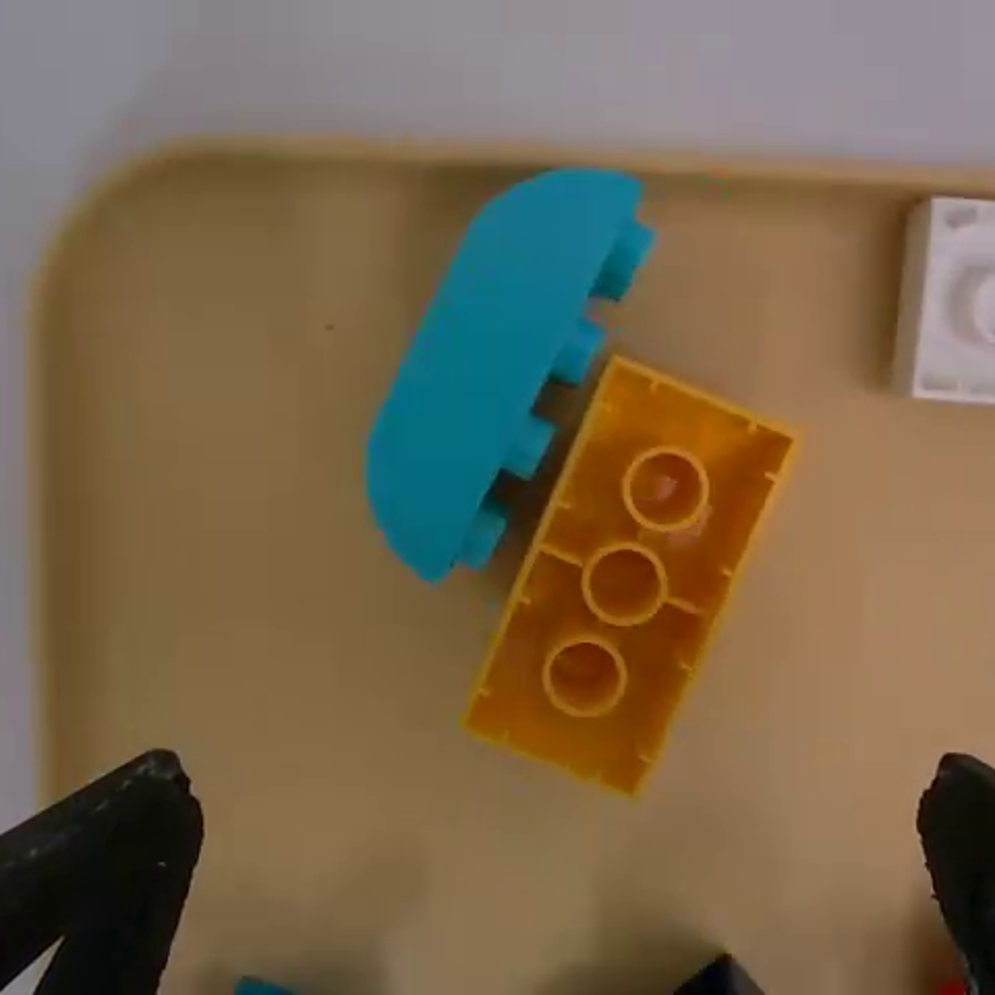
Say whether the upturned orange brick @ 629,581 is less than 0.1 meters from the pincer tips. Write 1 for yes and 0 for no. 1
